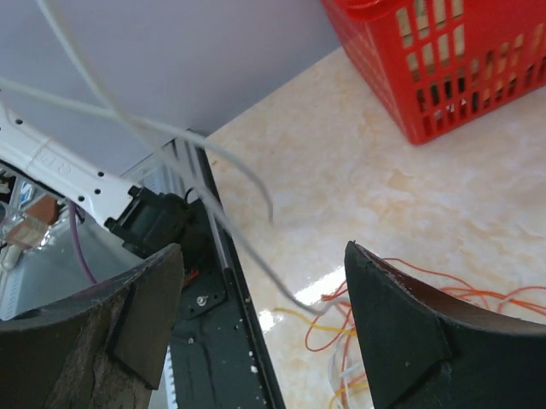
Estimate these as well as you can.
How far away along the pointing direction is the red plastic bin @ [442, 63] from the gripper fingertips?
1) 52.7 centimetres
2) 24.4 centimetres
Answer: 2
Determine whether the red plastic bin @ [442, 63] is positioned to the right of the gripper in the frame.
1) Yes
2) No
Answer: 1
